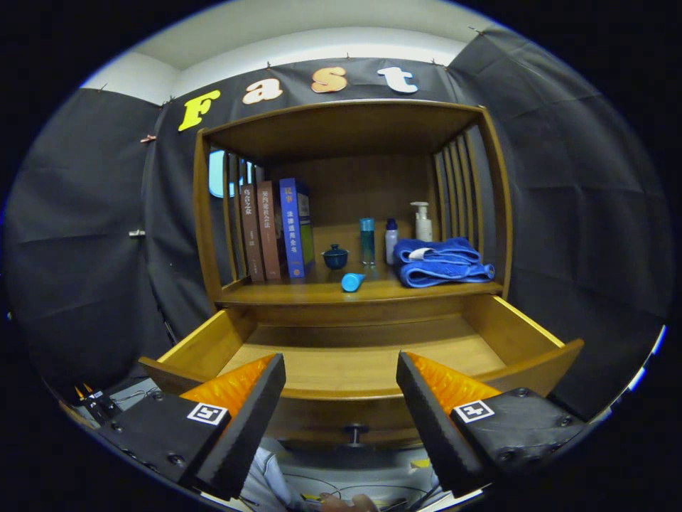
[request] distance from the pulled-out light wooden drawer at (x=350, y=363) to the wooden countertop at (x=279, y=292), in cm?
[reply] Approximately 20.2 centimeters.
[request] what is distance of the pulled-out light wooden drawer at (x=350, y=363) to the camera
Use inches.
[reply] Approximately 13.9 inches.
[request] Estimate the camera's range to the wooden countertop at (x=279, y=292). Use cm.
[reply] Approximately 43.5 centimeters.
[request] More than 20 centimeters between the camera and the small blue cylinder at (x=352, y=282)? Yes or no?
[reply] Yes.
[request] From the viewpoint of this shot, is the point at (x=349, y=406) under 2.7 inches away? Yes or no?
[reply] No.
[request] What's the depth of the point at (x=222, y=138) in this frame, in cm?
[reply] Approximately 36.5 centimeters.
